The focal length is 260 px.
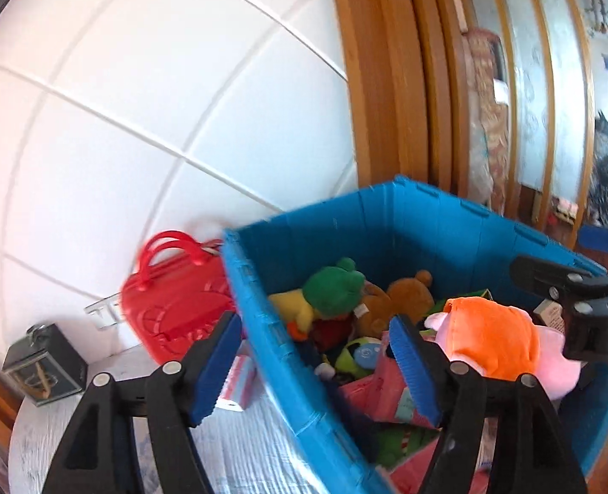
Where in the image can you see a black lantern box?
[44, 368]

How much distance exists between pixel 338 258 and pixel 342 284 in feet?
0.393

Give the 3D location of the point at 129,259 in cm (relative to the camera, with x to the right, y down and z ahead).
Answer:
(-42.1, 3.0, 52.9)

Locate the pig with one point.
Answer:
[496,342]

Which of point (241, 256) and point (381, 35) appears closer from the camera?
point (241, 256)

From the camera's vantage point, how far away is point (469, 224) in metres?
0.385

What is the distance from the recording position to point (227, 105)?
0.512 meters

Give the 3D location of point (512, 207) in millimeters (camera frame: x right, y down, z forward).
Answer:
(1054, -204, 1001)

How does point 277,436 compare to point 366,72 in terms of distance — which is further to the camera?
point 366,72

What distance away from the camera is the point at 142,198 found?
19.71 inches

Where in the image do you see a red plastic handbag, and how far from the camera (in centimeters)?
[173,300], 45.6 centimeters

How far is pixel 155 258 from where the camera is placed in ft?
1.683

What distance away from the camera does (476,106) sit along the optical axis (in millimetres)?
738

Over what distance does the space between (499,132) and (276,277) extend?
1.029m

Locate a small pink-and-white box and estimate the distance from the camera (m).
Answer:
(239,384), 0.440 m

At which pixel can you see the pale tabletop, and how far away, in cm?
(246, 461), 33.2 cm

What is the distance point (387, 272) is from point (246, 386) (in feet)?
1.367

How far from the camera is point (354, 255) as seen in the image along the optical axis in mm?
566

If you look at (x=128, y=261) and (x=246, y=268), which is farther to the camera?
(x=128, y=261)

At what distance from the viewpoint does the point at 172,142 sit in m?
0.489

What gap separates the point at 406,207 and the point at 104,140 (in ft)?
2.231

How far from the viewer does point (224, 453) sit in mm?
347
